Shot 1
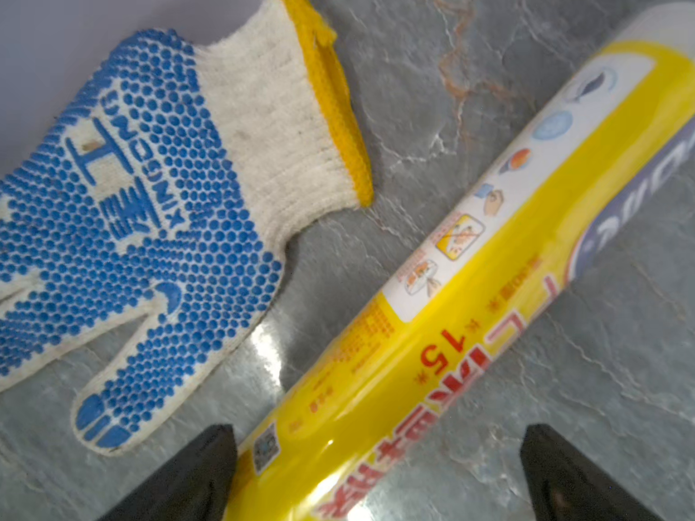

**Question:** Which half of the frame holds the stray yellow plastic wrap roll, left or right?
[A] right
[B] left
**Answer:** A

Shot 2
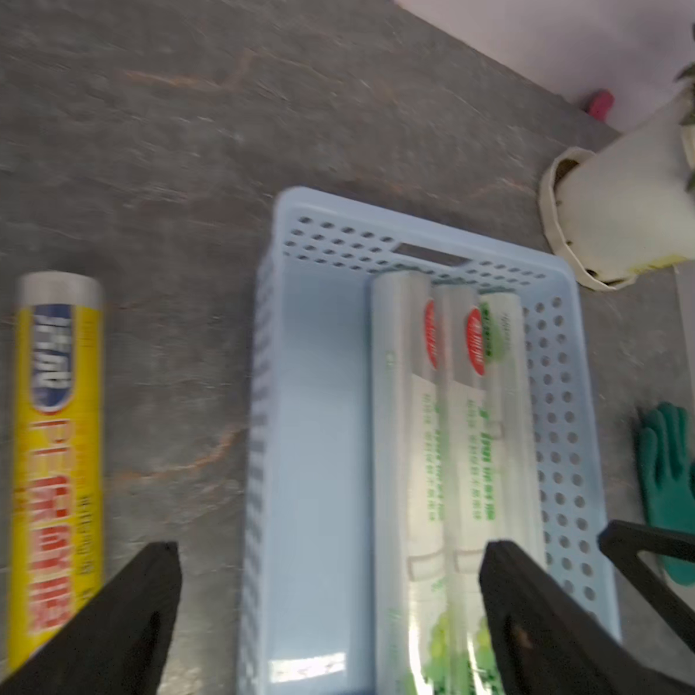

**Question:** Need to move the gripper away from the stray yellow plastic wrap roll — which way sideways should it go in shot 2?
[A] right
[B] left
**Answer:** A

